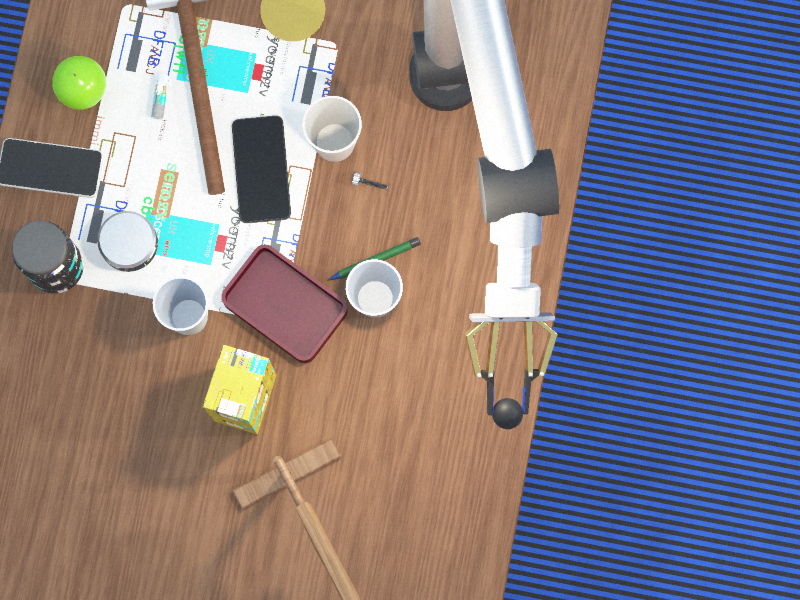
<question>Tell me the distance from the viewpoint to the phone at 261,169.
(1) 10.54 meters
(2) 2.90 meters
(3) 5.53 meters
(4) 20.07 meters</question>
<answer>(2) 2.90 meters</answer>
<question>How far does the camera sit from the tray at 284,303?
(1) 1.55 meters
(2) 2.87 meters</question>
<answer>(2) 2.87 meters</answer>
<question>Where along the depth axis is the surface at 143,344, counting from the camera?
(1) 2.87 meters
(2) 6.05 meters</question>
<answer>(1) 2.87 meters</answer>
<question>For this image, determine the depth of the surface at 517,109.
(1) 2.39 meters
(2) 1.65 meters</question>
<answer>(1) 2.39 meters</answer>
